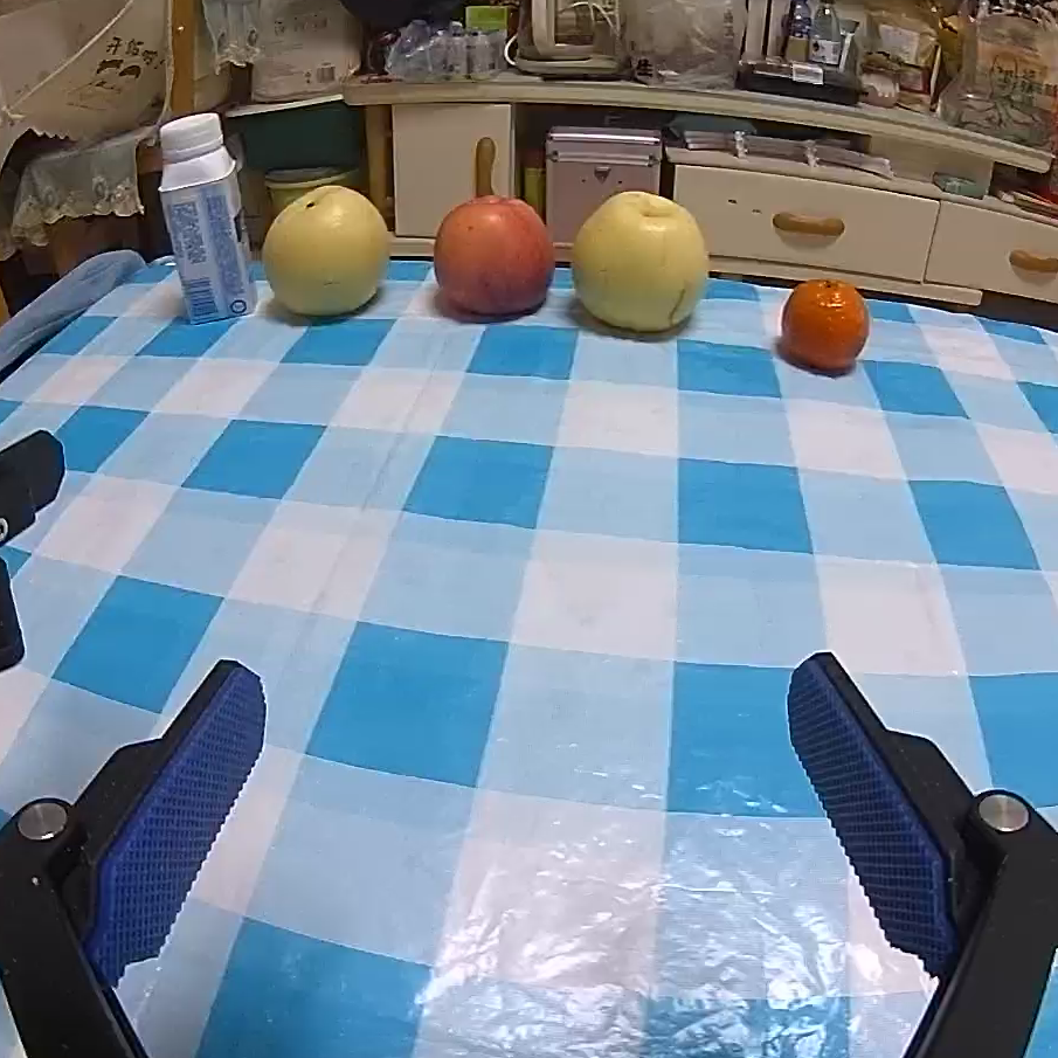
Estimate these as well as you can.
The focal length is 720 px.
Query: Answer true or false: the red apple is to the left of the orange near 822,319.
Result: true
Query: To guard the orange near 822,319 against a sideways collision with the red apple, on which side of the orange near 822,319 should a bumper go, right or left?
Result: left
